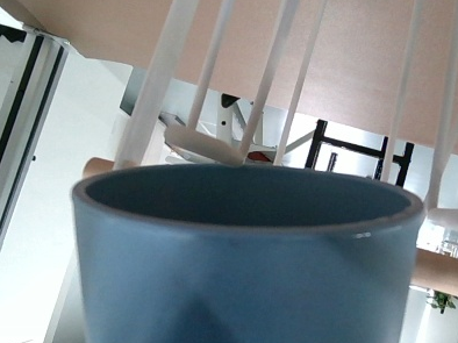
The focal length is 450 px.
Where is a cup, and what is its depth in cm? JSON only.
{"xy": [242, 312], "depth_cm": 7.7}
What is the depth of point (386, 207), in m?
0.120
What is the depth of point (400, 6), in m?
0.286
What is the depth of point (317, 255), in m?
0.076
